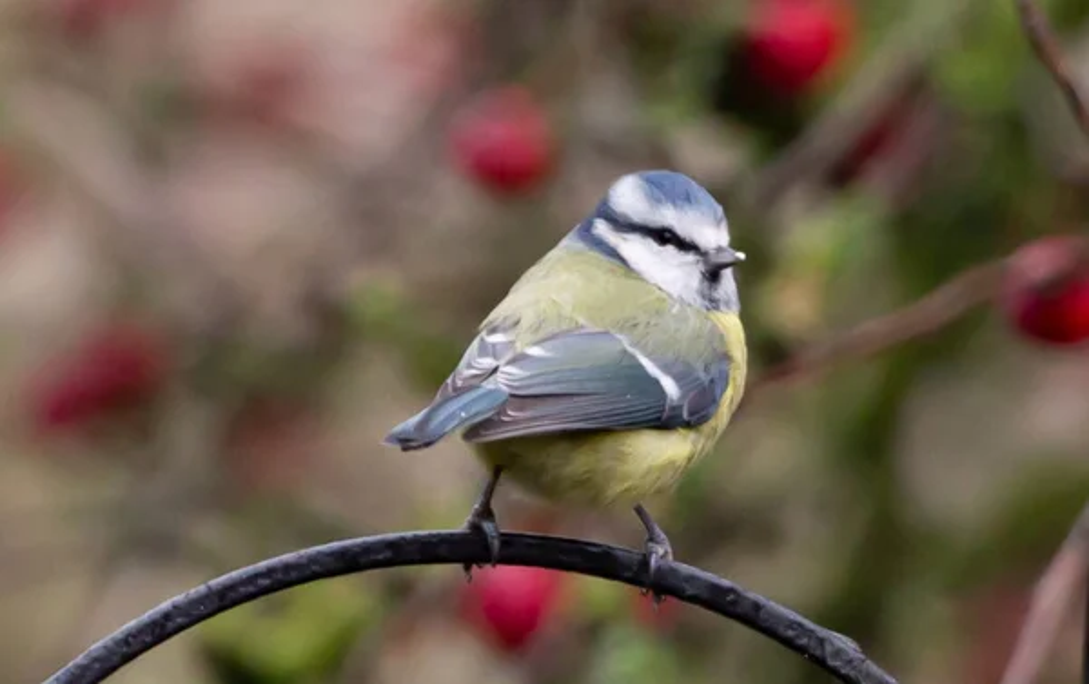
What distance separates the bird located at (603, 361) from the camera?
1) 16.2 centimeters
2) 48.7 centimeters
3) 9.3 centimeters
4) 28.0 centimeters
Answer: 2) 48.7 centimeters
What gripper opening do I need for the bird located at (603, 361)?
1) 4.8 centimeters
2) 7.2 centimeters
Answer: 1) 4.8 centimeters
